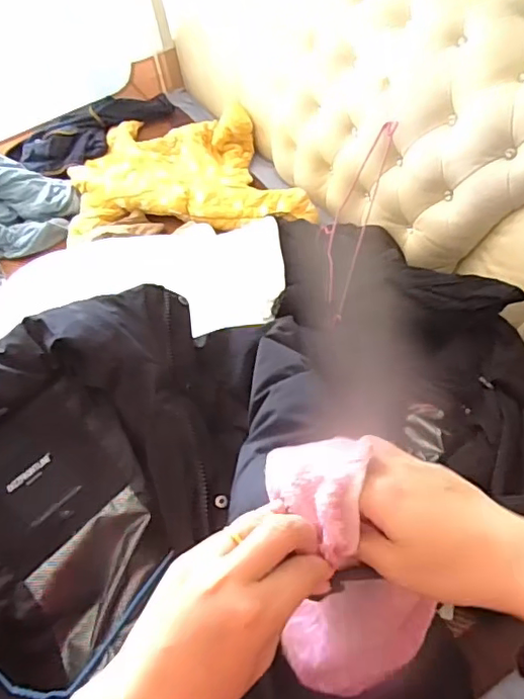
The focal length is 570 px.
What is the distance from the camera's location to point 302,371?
0.551m

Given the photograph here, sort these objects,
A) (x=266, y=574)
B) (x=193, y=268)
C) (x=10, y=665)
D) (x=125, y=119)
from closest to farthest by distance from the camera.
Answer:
1. (x=266, y=574)
2. (x=10, y=665)
3. (x=193, y=268)
4. (x=125, y=119)

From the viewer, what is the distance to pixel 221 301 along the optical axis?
3.404 ft

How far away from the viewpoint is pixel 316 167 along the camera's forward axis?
4.223 feet

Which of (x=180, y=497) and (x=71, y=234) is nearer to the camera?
(x=180, y=497)

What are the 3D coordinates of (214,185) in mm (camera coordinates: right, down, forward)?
(-116, -405, 1414)

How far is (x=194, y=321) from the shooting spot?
998 mm

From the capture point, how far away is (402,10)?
1.016m

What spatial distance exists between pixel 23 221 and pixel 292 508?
1.309m

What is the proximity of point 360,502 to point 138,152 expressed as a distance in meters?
1.349

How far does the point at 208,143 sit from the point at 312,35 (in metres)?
0.424

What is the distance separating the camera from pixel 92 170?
1435mm

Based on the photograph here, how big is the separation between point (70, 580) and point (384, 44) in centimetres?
100.4

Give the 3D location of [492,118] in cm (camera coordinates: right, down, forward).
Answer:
(37.2, -37.3, 92.4)

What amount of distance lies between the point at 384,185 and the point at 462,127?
180mm

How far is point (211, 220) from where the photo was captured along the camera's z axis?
1.339 metres

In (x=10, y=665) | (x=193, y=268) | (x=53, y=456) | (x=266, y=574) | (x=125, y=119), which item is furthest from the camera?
(x=125, y=119)

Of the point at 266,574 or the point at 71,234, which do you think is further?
the point at 71,234

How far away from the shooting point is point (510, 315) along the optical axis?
3.320 feet

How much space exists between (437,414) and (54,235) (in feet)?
3.063

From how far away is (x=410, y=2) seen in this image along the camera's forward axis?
1.008 metres

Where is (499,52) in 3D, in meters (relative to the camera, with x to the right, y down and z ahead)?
(0.388, -0.486, 0.932)

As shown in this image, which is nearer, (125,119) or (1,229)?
(1,229)
